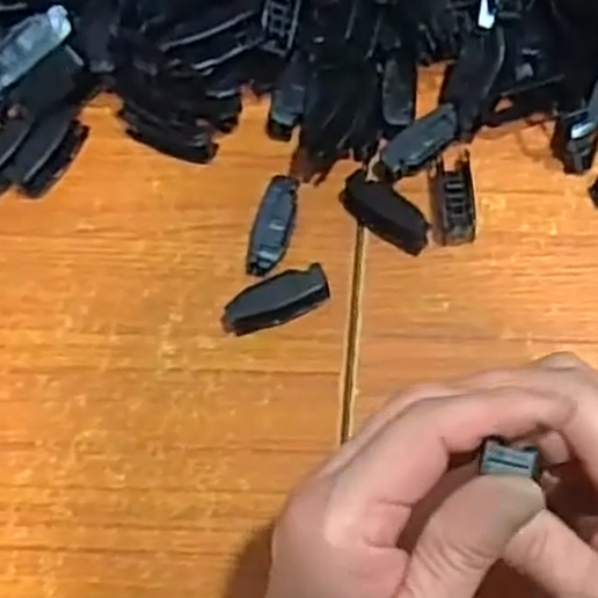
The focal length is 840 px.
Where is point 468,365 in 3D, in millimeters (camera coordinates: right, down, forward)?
(80, 31, 390)

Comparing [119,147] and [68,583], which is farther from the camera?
[119,147]

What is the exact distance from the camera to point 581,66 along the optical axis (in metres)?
0.43

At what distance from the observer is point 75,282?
44.0 cm

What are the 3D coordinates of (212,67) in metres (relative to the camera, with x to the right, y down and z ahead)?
(-0.038, -0.107, 0.423)

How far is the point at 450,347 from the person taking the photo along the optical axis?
0.40 meters

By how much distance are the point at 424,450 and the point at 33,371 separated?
0.804ft

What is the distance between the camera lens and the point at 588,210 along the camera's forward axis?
1.380ft

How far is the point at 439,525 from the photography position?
0.24 metres

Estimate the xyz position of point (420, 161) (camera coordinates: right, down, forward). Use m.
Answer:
(0.062, -0.068, 0.429)

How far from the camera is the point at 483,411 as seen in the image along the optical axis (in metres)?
0.24

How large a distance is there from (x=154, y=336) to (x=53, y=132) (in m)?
0.12

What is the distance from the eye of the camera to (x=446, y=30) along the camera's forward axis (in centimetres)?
41.3

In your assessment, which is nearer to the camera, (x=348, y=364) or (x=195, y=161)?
(x=348, y=364)

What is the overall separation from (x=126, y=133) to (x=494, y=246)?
0.659ft

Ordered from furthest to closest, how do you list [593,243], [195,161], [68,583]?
[195,161]
[593,243]
[68,583]

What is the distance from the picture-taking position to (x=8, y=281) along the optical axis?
444mm

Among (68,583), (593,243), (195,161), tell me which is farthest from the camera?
(195,161)

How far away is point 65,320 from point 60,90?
4.45 inches

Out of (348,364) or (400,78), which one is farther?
(400,78)

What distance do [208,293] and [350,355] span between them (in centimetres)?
7.8

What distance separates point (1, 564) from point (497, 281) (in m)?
0.26

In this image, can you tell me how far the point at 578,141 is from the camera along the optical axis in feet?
1.36
